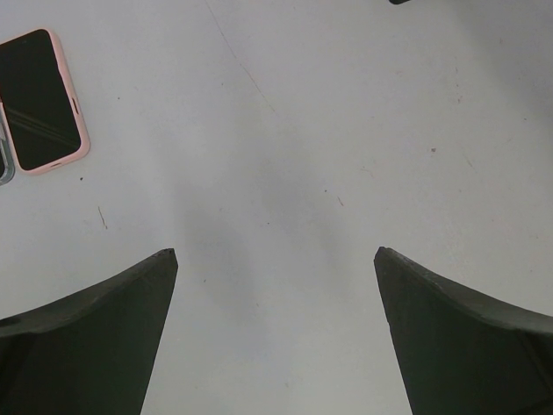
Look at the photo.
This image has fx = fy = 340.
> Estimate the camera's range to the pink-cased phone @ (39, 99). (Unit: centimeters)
36.0 centimeters
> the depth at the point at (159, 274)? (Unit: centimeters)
13.1 centimeters
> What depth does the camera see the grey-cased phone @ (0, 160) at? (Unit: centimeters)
35.4 centimeters
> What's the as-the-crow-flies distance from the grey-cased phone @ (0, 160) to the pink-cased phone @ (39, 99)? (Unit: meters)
0.074 meters
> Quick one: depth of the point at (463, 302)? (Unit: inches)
3.3 inches
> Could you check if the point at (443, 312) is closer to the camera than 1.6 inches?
no
